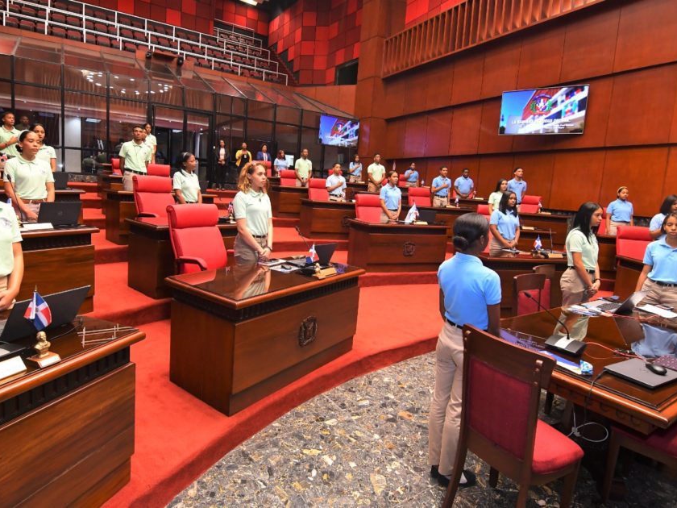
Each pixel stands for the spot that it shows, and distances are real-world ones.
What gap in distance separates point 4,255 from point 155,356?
127 centimetres

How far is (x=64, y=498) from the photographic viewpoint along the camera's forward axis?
4.77ft

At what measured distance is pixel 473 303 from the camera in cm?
199

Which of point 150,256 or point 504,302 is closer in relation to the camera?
point 150,256

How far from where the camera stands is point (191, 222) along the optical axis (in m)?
3.48

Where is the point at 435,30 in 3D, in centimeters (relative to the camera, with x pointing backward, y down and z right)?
(-1114, -544, 235)

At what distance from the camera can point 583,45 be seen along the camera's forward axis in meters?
8.10

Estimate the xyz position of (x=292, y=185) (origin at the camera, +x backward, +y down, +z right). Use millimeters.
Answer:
(-8766, -1337, -905)

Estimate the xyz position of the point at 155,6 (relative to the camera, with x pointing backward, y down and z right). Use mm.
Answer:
(-15489, -8587, -6380)

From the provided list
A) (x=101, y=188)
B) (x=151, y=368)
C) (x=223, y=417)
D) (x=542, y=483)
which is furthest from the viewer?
(x=101, y=188)

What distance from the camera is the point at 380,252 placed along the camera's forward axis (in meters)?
5.66

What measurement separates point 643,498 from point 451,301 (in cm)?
136

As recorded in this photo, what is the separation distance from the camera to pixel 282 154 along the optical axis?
410 inches

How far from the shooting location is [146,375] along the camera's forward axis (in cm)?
270

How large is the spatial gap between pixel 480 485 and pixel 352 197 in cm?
743

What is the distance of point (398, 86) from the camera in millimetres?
12702

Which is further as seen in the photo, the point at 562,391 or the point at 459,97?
the point at 459,97

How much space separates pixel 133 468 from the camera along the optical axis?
190 cm

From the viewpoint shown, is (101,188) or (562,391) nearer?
(562,391)

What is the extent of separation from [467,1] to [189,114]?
678cm

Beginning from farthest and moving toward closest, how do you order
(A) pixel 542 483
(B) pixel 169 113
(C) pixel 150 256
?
(B) pixel 169 113 → (C) pixel 150 256 → (A) pixel 542 483

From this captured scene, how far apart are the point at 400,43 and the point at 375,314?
10150 mm

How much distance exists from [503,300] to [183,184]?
3545mm
